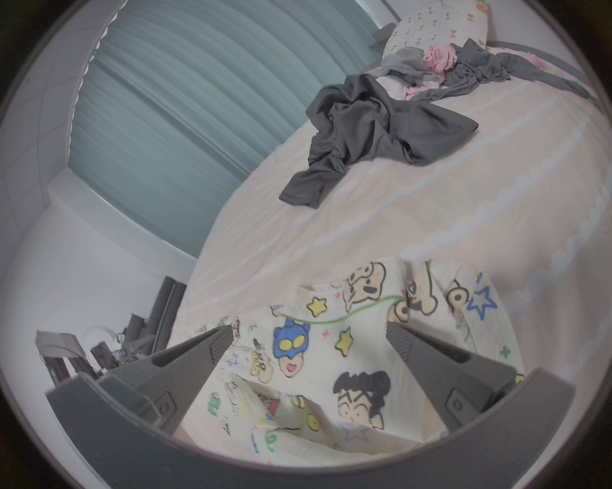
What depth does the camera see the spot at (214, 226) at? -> About 1145 millimeters.
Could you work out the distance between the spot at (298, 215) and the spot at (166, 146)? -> About 1761 millimeters.
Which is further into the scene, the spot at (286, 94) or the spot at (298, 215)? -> The spot at (286, 94).
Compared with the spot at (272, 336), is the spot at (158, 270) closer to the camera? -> No.
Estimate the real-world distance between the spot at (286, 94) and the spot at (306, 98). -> About 161 millimeters.
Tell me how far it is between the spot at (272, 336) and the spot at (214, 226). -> About 1202 millimeters.
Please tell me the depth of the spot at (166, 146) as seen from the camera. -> About 1117 millimeters.
